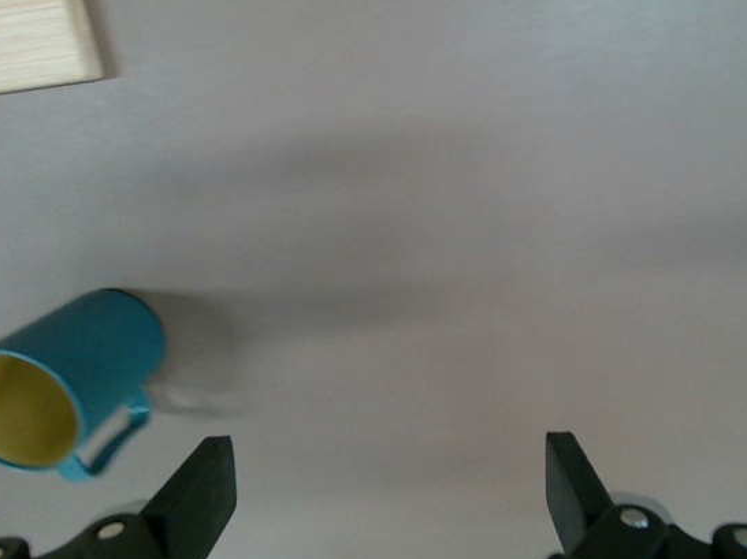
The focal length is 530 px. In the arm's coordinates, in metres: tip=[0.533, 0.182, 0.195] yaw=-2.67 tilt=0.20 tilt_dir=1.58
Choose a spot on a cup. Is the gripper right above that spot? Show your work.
Cup: at (59, 377)
Going straight down, the gripper lands at: (433, 255)
Gap right in the image ≈ -0.198 m
Gap up in the image ≈ -0.043 m
Image right, in the arm's axes = (cos(yaw), sin(yaw)) = (cos(-2.67), sin(-2.67)) = (-0.891, -0.454)
Image up, in the arm's axes = (-sin(yaw), cos(yaw)) = (0.454, -0.891)
Move = gap right × image right + gap up × image up = -0.198 × (-0.891, -0.454) + (-0.043) × (0.454, -0.891) = (0.157, 0.128) m
Goal = tip + move = (0.533, 0.182) + (0.157, 0.128) = (0.690, 0.310) m
Length of the move = √(0.157² + 0.128²) = 0.203 m
Lined up (within 0.02 m)? 0.203 ≥ 0.02, so no
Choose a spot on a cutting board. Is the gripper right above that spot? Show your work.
Cutting board: at (37, 29)
Going straight down, the gripper lands at: (433, 255)
Gap right in the image ≈ -0.238 m
Gap up in the image ≈ 0.143 m
Image right, in the arm's axes = (cos(yaw), sin(yaw)) = (cos(-2.67), sin(-2.67)) = (-0.891, -0.454)
Image up, in the arm's axes = (-sin(yaw), cos(yaw)) = (0.454, -0.891)
Move = gap right × image right + gap up × image up = -0.238 × (-0.891, -0.454) + 0.143 × (0.454, -0.891) = (0.277, -0.019) m
Goal = tip + move = (0.533, 0.182) + (0.277, -0.019) = (0.810, 0.163) m
Length of the move = √(0.277² + (-0.019)²) = 0.278 m
Lined up (within 0.02 m)? 0.278 ≥ 0.02, so no
